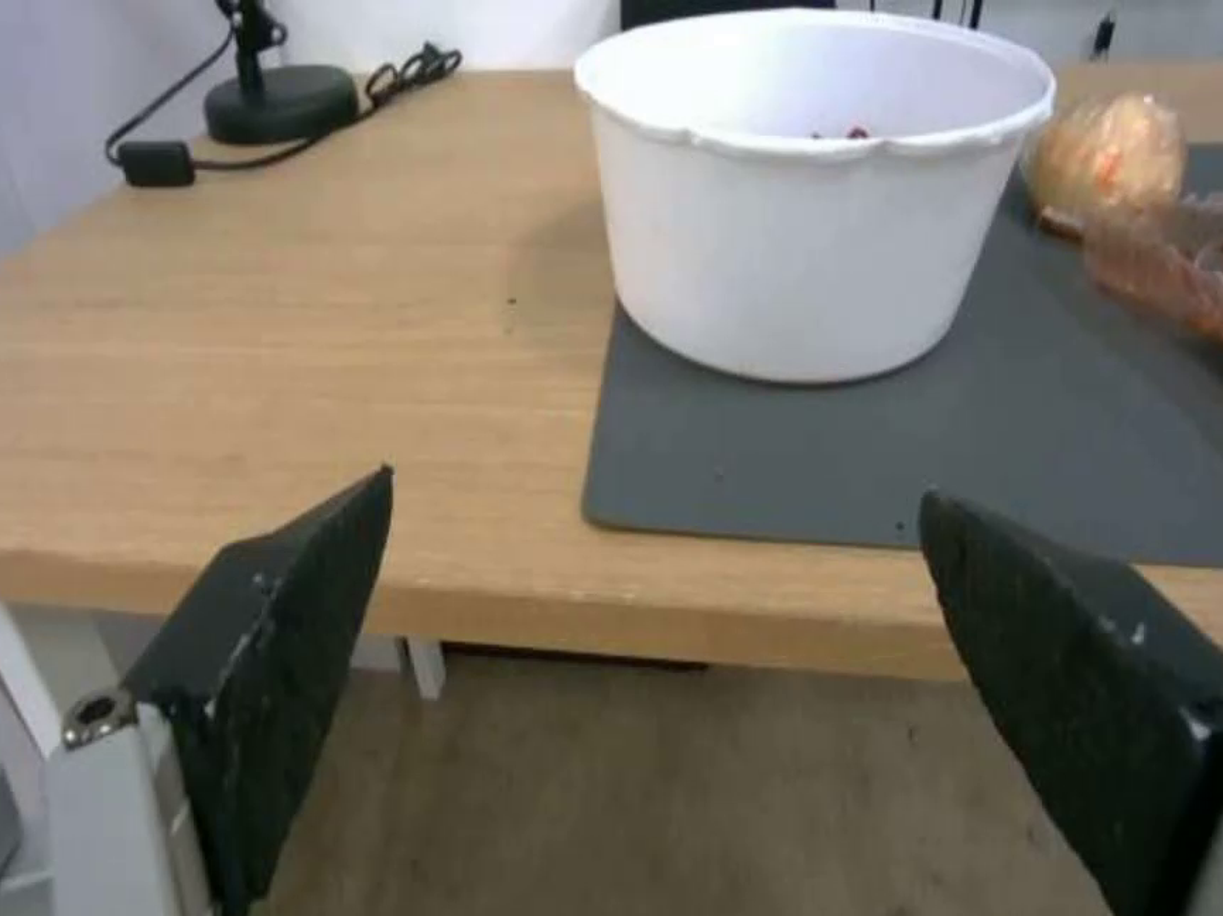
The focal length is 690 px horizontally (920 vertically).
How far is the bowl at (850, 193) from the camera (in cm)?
31.2
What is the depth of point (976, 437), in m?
0.308
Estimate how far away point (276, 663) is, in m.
0.088
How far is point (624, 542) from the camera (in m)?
0.284
